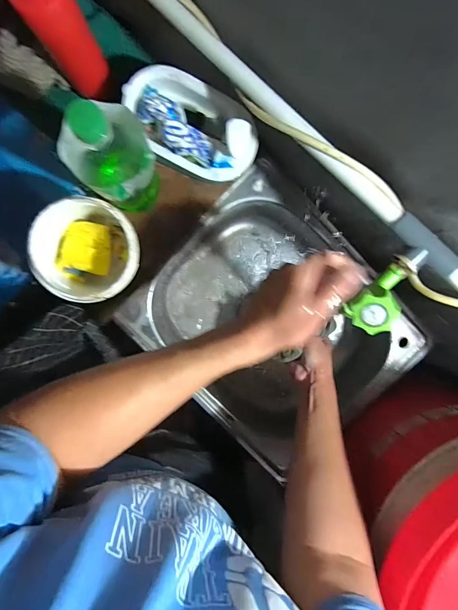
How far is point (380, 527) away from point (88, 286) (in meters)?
0.52

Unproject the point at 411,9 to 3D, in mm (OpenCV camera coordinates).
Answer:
(194, -315, 352)

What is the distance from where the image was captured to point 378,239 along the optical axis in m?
0.59

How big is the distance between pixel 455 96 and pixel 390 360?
0.43 m

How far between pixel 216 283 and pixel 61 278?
1.093 feet

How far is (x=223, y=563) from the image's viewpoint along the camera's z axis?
0.31 meters

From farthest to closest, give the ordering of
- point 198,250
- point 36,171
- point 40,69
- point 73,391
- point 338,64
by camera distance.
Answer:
point 198,250 → point 36,171 → point 40,69 → point 338,64 → point 73,391

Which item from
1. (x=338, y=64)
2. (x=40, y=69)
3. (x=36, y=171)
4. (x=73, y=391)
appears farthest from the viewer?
(x=36, y=171)

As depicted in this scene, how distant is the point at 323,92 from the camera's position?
1.399 feet

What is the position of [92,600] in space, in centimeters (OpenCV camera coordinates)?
(-7.7, 16.6, 18.5)

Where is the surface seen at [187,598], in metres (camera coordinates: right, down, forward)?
(-0.031, 0.223, 0.250)

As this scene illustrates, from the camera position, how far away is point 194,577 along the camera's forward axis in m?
0.27

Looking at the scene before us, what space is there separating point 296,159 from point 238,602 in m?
0.57

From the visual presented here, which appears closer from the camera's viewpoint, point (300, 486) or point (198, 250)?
point (300, 486)

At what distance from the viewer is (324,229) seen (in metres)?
0.58

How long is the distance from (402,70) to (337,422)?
1.473 ft

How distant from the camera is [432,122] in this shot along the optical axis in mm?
355

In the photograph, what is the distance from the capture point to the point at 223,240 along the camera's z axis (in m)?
0.71

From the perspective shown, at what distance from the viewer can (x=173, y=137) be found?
0.45 m

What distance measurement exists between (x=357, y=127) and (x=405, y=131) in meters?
0.06

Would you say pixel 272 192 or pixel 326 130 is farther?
pixel 272 192

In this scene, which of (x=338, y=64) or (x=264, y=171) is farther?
(x=264, y=171)

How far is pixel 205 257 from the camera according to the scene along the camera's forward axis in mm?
711
